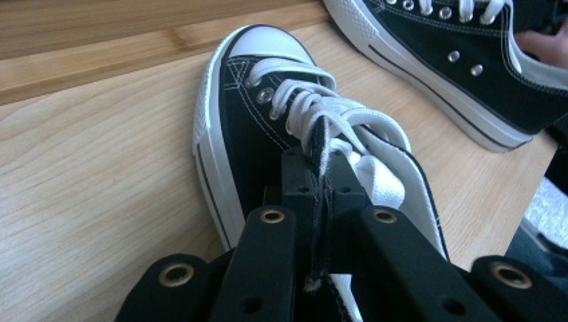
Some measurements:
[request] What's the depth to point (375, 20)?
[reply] 0.262 m
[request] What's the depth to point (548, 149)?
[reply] 0.315 m
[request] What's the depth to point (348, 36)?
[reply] 0.280 m
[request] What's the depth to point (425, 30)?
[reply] 0.252 m
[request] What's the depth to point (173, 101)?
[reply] 0.187 m
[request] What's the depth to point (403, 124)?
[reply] 0.254 m
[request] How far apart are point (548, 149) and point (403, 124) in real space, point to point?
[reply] 0.196 m
